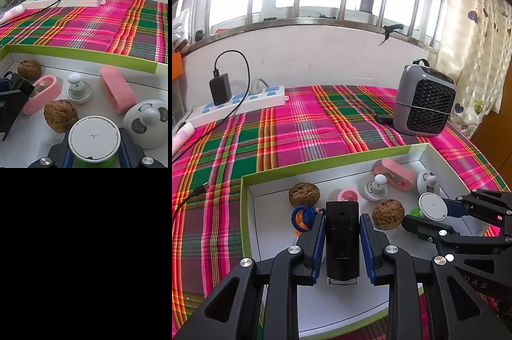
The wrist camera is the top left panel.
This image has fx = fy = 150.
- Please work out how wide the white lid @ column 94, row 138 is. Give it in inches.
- About 1.3 inches
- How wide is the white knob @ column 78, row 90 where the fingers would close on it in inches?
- About 0.9 inches
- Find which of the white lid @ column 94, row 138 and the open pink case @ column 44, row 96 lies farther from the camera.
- The open pink case
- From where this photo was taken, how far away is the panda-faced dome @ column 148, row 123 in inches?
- About 4.3 inches
